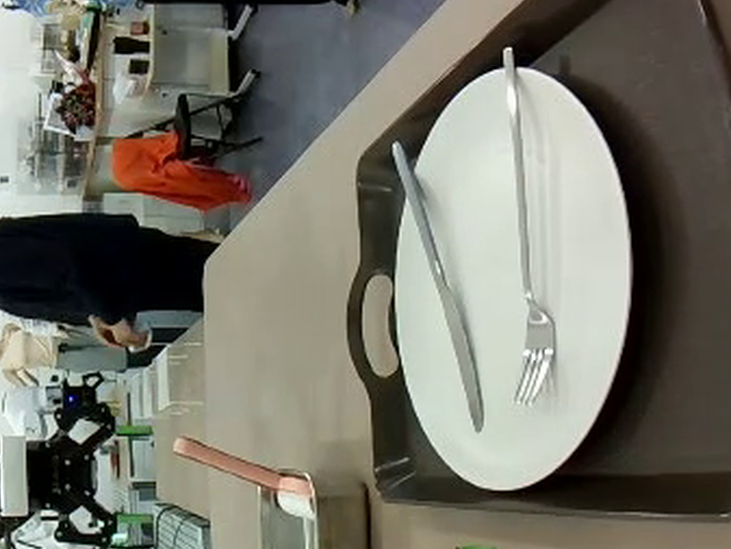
Q: From this vantage point, how far off is point (411, 532)?
A: ~62 cm
Q: From where this photo was taken, how far away is point (363, 409)?
A: ~72 cm
Q: What's the depth of point (183, 389) in this frame?
A: ~222 cm
Q: Point (508, 274) to point (213, 107), how far?
A: ~363 cm
Q: Need to know how much deeper point (14, 183) is than point (508, 274).
A: ~366 cm
